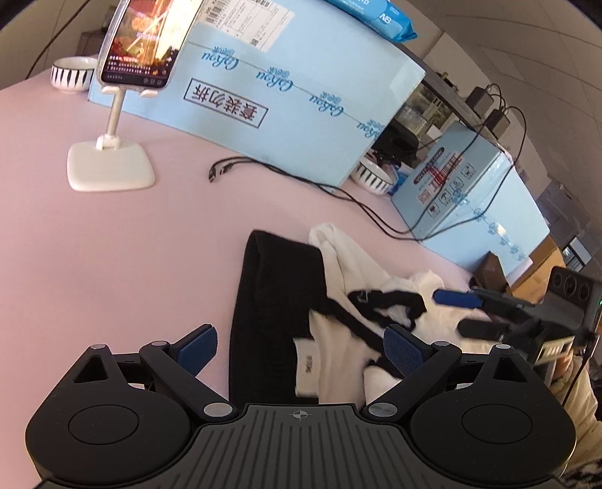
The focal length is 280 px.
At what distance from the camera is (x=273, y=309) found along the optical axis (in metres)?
0.232

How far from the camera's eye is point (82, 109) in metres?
0.283

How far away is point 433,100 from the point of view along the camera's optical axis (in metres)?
3.352

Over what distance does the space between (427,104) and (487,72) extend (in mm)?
1463

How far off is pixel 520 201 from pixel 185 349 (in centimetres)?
74.3

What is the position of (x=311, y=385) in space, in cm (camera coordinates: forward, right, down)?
(19.6, 0.7, 9.5)

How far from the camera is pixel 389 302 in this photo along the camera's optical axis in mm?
306

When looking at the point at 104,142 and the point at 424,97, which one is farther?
the point at 424,97

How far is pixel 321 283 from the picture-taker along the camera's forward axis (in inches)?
10.80

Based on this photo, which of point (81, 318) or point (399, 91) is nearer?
point (81, 318)

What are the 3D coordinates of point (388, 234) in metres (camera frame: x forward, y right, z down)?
(0.514, 0.163, -0.049)

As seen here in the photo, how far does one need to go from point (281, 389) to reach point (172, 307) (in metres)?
0.099

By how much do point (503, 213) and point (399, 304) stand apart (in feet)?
1.540

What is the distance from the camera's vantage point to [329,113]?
0.393m

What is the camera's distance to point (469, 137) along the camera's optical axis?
0.503 meters

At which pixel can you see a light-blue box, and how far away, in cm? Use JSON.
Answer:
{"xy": [301, 124], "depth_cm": 40.5}

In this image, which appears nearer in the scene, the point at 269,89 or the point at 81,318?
the point at 81,318

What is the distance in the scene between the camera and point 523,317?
0.724 feet

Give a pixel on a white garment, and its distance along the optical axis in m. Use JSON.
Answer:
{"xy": [380, 271], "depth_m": 0.319}
